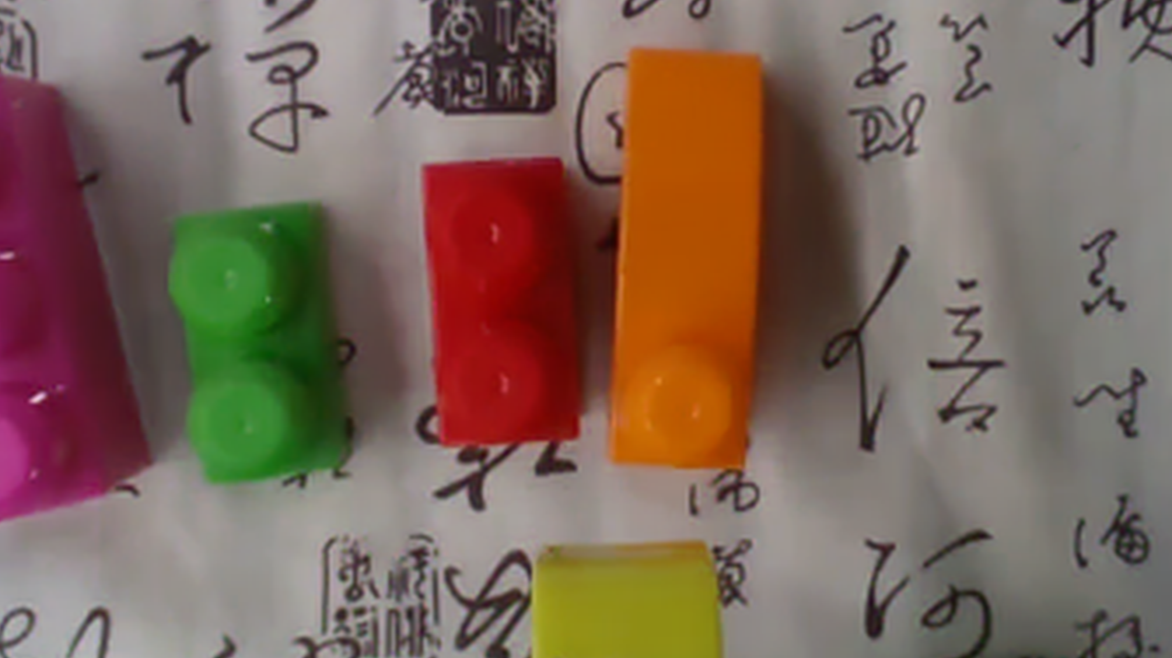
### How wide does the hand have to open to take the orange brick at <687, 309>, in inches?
That'd be about 1.2 in.

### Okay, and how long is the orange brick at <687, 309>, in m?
It's 0.094 m long.

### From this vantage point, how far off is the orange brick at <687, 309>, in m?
The depth is 0.341 m.

